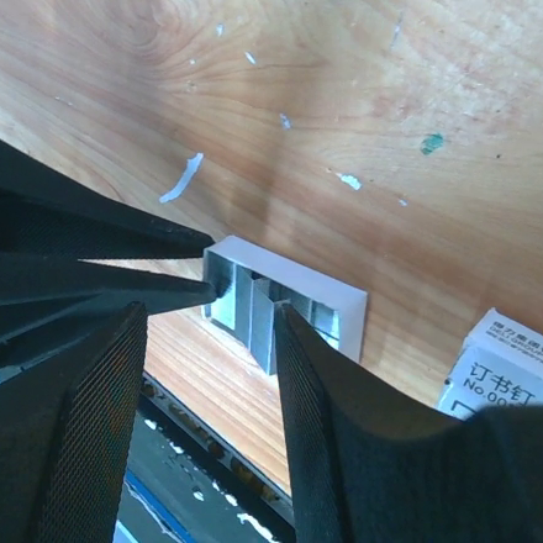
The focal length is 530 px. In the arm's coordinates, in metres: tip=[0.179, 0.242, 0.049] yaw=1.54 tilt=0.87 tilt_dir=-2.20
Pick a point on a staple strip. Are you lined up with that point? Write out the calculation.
Staple strip: pixel (258, 311)
Spot straight below the gripper: (263, 285)
Offset right in the picture ≈ 0.000 m
Offset up in the picture ≈ -0.008 m
Picture right, in the arm's axes = (cos(yaw), sin(yaw)) = (cos(1.54), sin(1.54)) = (0.031, 1.000)
Picture up, in the arm's axes = (-sin(yaw), cos(yaw)) = (-1.000, 0.031)
Move = offset right * picture right + offset up * picture up = 0.000 * (0.031, 1.000) + (-0.008) * (-1.000, 0.031) = (0.008, 0.000) m
Goal = tip + move = (0.179, 0.242) + (0.008, 0.000) = (0.187, 0.242) m
Length of the move = sqrt(0.008^2 + 0.000^2) = 0.008 m
Lined up (within 0.02 m)? 0.008 < 0.02, so yes
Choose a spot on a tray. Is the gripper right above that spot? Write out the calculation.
Tray: pixel (348, 300)
Spot straight below the gripper: (263, 285)
Offset right in the picture ≈ 0.026 m
Offset up in the picture ≈ 0.002 m
Picture right, in the arm's axes = (cos(yaw), sin(yaw)) = (cos(1.54), sin(1.54)) = (0.031, 1.000)
Picture up, in the arm's axes = (-sin(yaw), cos(yaw)) = (-1.000, 0.031)
Move = offset right * picture right + offset up * picture up = 0.026 * (0.031, 1.000) + 0.002 * (-1.000, 0.031) = (-0.001, 0.026) m
Goal = tip + move = (0.179, 0.242) + (-0.001, 0.026) = (0.178, 0.268) m
Length of the move = sqrt((-0.001)^2 + 0.026^2) = 0.026 m
Lined up (within 0.02 m)? 0.026 >= 0.02, so no
